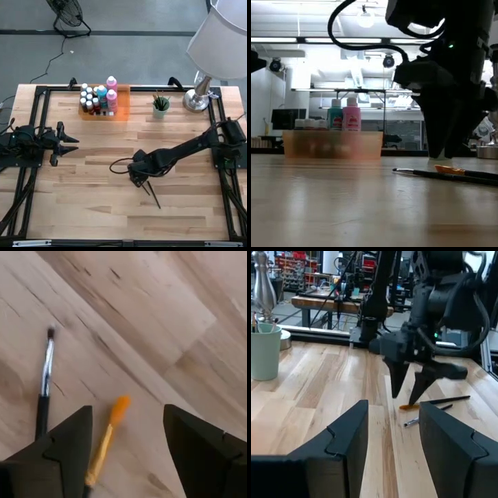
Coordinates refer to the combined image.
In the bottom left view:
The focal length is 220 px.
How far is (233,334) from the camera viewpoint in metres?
0.127

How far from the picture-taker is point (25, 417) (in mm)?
129

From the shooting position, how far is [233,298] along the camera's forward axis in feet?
0.405

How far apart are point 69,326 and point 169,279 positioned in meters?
0.060

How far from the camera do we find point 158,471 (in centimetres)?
13.7

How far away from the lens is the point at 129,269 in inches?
4.71

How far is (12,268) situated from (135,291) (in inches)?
2.72

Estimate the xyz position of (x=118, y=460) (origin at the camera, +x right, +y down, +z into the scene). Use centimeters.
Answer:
(-0.3, 5.2, 13.5)

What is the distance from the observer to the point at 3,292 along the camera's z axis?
119mm

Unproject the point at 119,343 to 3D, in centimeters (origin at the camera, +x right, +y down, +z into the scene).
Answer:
(-0.2, -1.8, 12.5)

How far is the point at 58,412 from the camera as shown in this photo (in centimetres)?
12.9

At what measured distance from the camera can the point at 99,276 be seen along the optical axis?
0.394ft

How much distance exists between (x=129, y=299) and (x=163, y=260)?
26 mm

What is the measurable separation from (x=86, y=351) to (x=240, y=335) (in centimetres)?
8.7
